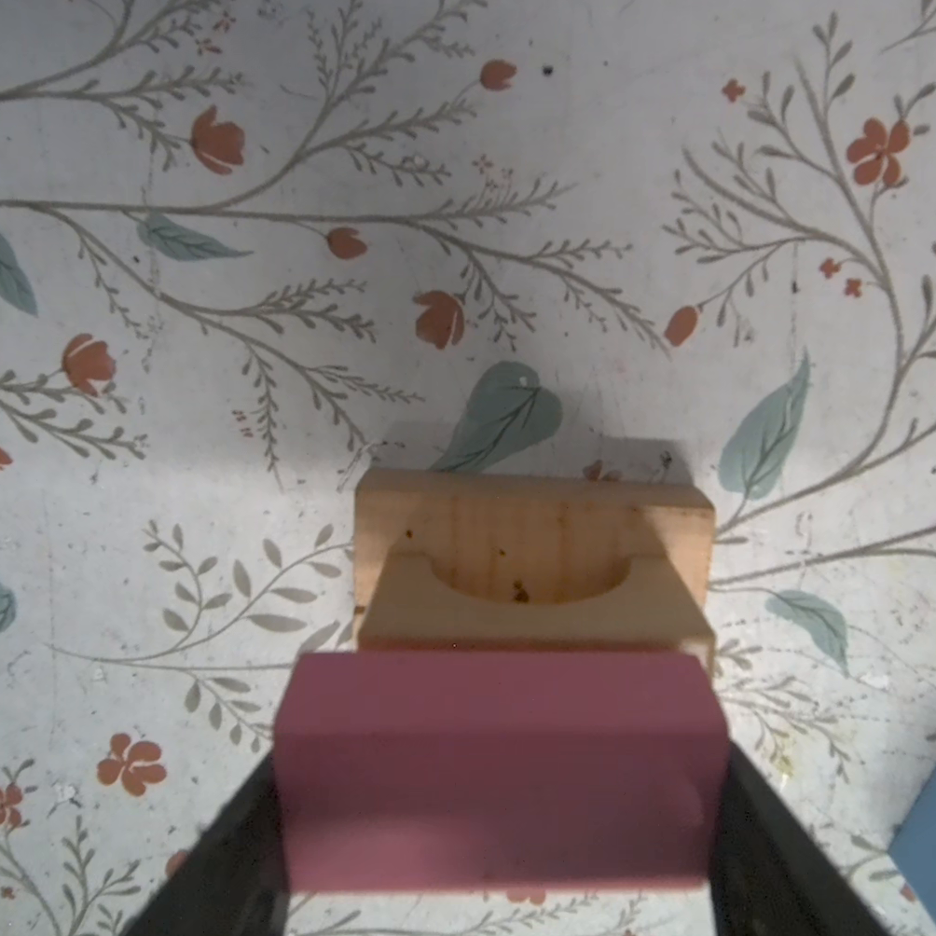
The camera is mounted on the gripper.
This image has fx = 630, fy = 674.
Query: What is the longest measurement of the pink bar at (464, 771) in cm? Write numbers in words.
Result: six centimetres
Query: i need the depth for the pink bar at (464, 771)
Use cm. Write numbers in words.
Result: eight centimetres
